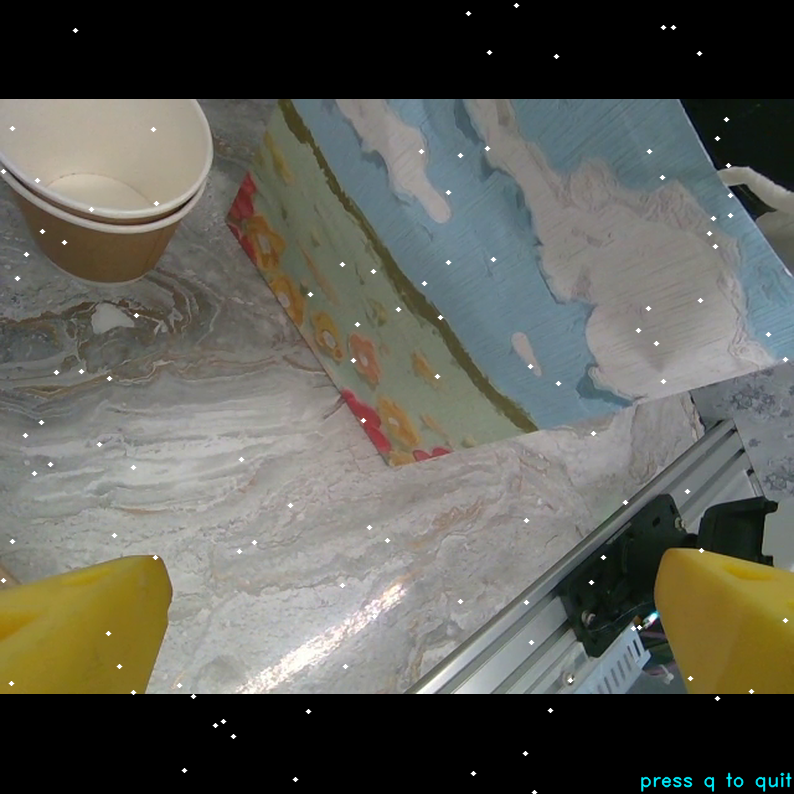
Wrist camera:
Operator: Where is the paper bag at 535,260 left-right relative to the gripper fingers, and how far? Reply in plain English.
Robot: 48 millimetres right to line up with the paper bag at 535,260.
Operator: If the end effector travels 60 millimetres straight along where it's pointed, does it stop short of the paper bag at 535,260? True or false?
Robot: true
